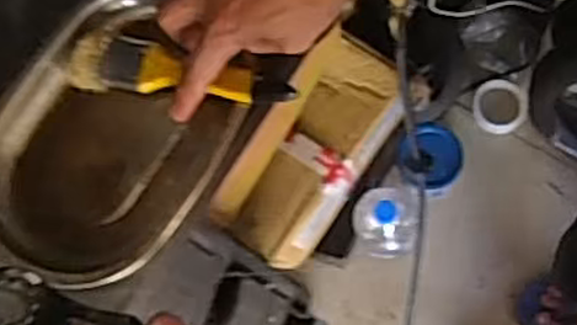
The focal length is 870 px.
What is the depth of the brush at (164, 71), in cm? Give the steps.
Opposite edges: (67, 71), (296, 90)
Actual size across the view ≈ 16.1 cm
Size in pixels = √((296 - 67)² + (90 - 71)²) = 230 px
Depth = focal length × actual size / size in pixels = 870 × 16.1 / 230 = 60.9 cm
